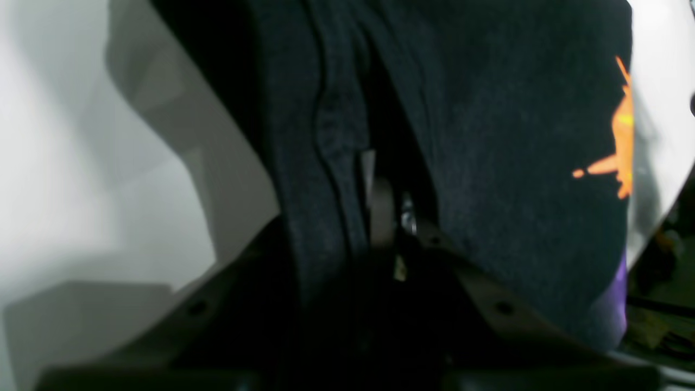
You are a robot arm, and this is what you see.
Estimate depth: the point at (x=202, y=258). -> 0.117 m
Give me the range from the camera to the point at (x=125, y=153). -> 0.104 m
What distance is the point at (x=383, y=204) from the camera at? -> 0.094 m
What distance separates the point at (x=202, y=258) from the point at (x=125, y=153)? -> 0.047 m
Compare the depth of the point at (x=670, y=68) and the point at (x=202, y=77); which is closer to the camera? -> the point at (x=202, y=77)
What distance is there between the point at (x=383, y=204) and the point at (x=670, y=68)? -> 0.342 m
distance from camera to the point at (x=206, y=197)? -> 0.116 m
